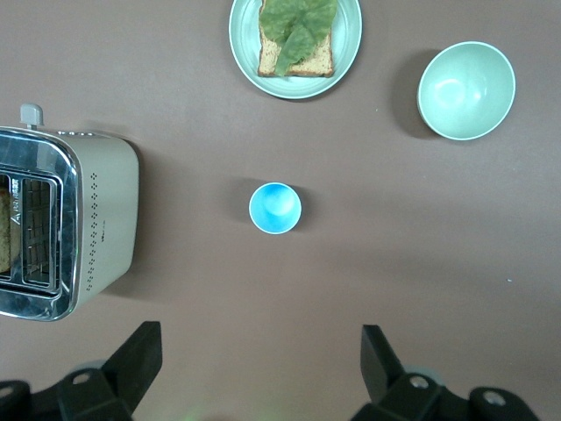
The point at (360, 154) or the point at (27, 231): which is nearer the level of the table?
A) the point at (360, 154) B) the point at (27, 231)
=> A
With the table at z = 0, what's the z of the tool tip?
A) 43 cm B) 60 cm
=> A
